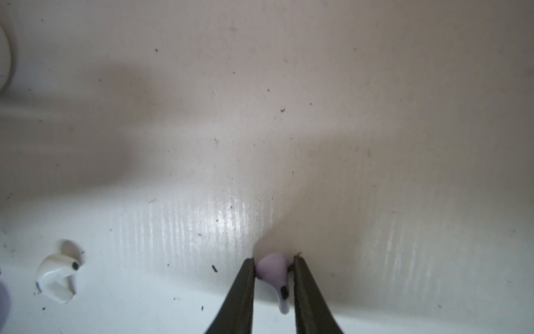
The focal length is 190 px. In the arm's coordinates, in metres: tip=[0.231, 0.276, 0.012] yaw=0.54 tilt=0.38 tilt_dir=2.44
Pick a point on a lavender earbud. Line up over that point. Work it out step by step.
Lavender earbud: pixel (271, 267)
Where the gripper would land: (271, 268)
Gap right in the image: about 0.000 m
Gap up in the image: about 0.000 m
Image right, in the arm's axes = (cos(yaw), sin(yaw)) = (cos(0.54), sin(0.54)) = (0.858, 0.514)
Image up, in the arm's axes = (-sin(yaw), cos(yaw)) = (-0.514, 0.858)
Move = gap right * image right + gap up * image up = 0.000 * (0.858, 0.514) + 0.000 * (-0.514, 0.858) = (0.000, 0.000) m
New position = tip + move = (0.231, 0.276) + (0.000, 0.000) = (0.231, 0.276) m
Distance to move = sqrt(0.000^2 + 0.000^2) = 0.000 m
Lined up before moving (within 0.02 m)? 0.000 < 0.02, so yes
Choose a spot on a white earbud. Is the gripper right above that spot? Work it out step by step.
White earbud: pixel (58, 266)
Where the gripper would land: (271, 268)
Gap right in the image: about -0.118 m
Gap up in the image: about -0.005 m
Image right, in the arm's axes = (cos(yaw), sin(yaw)) = (cos(0.54), sin(0.54)) = (0.858, 0.514)
Image up, in the arm's axes = (-sin(yaw), cos(yaw)) = (-0.514, 0.858)
Move = gap right * image right + gap up * image up = -0.118 * (0.858, 0.514) + (-0.005) * (-0.514, 0.858) = (-0.099, -0.065) m
New position = tip + move = (0.231, 0.276) + (-0.099, -0.065) = (0.132, 0.211) m
Distance to move = sqrt((-0.099)^2 + (-0.065)^2) = 0.118 m
Lined up (within 0.02 m)? 0.118 >= 0.02, so no
